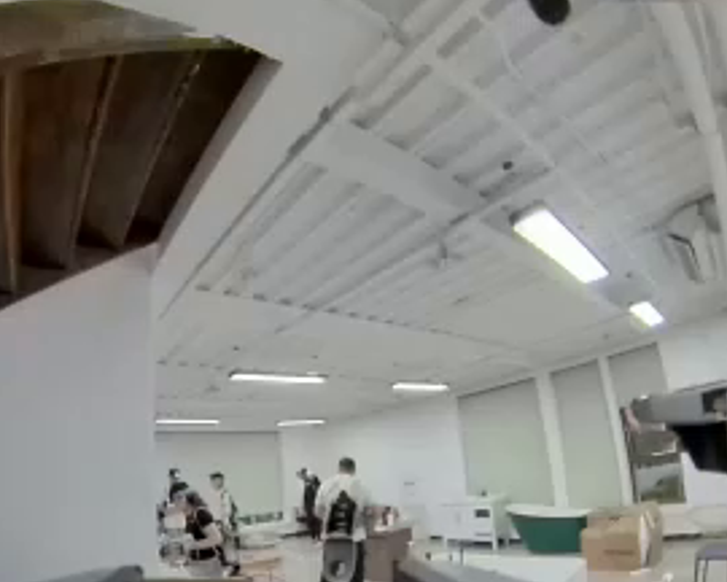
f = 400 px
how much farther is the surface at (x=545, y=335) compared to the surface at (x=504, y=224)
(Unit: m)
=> 2.63 m.
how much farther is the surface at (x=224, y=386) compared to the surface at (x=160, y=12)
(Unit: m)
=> 3.81 m.
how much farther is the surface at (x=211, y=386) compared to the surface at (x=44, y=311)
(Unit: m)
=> 3.14 m.
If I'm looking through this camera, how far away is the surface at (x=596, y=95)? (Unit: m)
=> 1.74 m.
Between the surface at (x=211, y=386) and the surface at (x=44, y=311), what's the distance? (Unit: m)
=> 3.36 m.
